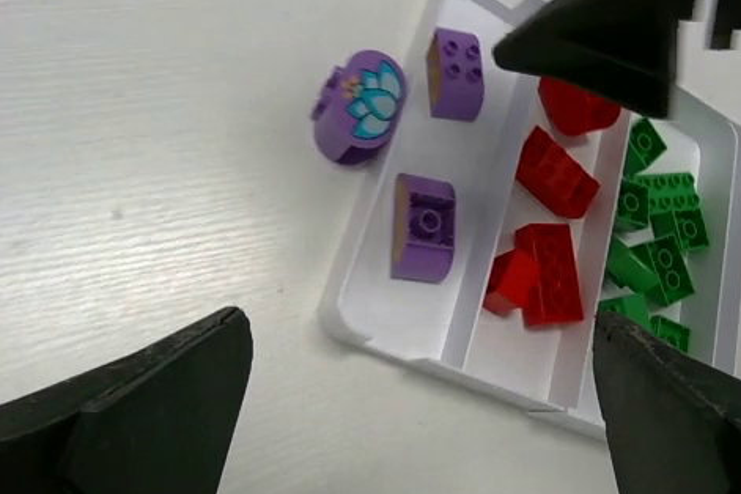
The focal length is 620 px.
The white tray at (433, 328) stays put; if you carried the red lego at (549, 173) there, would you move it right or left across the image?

left

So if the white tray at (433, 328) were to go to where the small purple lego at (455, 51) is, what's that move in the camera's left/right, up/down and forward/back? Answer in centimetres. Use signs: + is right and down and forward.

[1.4, -17.4, 2.3]

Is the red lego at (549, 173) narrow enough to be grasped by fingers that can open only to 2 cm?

nope

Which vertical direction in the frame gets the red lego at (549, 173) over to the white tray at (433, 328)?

down

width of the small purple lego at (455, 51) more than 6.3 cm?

nope

